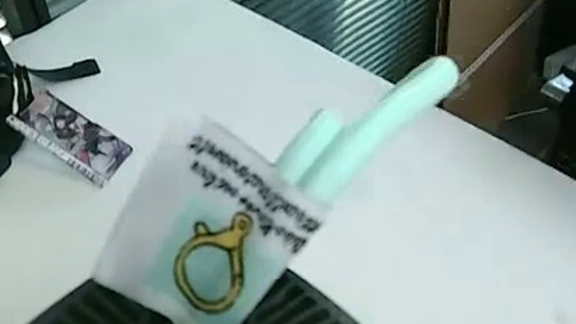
Q1. Starting from the middle of the photo, should the arm slide right or left to avoid the small card at 70,138?
1. left
2. right
A1. 2. right

Q2. Which vertical edge of the frame is the closest one to the small card at 70,138, right or left?
1. left
2. right
A2. 1. left

